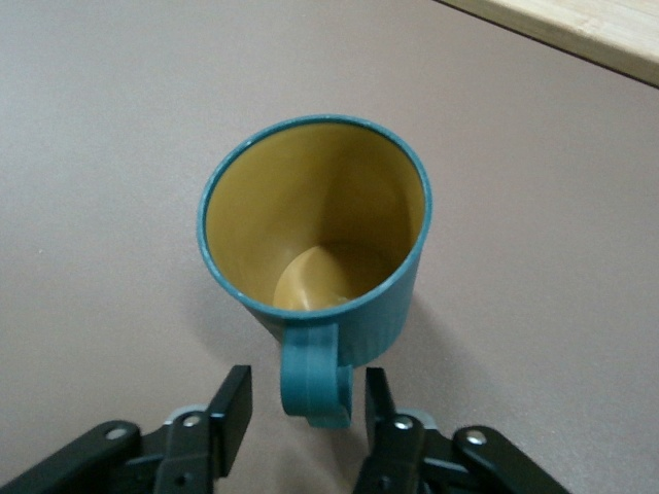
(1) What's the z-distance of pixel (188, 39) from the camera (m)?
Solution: Pixel (188, 39) sits about 0.353 m away.
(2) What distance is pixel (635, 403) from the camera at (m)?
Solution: Looks like 0.182 m.
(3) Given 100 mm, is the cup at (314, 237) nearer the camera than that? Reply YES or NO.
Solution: NO
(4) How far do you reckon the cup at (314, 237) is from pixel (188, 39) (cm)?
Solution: Approximately 25.1 cm.
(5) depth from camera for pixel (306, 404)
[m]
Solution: It's about 0.123 m away.
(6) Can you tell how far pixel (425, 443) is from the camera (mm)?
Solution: Pixel (425, 443) sits about 112 mm away.
